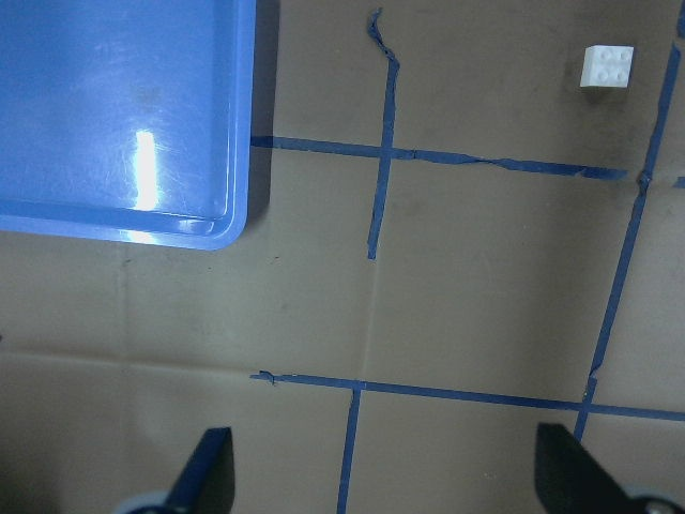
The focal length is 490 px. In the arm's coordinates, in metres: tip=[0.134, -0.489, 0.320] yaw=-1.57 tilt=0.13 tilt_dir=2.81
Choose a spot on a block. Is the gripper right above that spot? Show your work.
Block: pixel (607, 63)
Going straight down, the gripper lands at: (372, 245)
Gap right in the picture ≈ 0.193 m
Gap up in the picture ≈ 0.157 m
Picture right, in the arm's axes = (cos(yaw), sin(yaw)) = (cos(-1.57), sin(-1.57)) = (0.001, -1.000)
Picture up, in the arm's axes = (-sin(yaw), cos(yaw)) = (1.000, 0.001)
Move = gap right × picture right + gap up × picture up = 0.193 × (0.001, -1.000) + 0.157 × (1.000, 0.001) = (0.157, -0.193) m
New position = tip + move = (0.134, -0.489) + (0.157, -0.193) = (0.291, -0.682) m
Length of the move = √(0.157² + (-0.193)²) = 0.249 m
Lined up (within 0.02 m)? 0.249 ≥ 0.02, so no
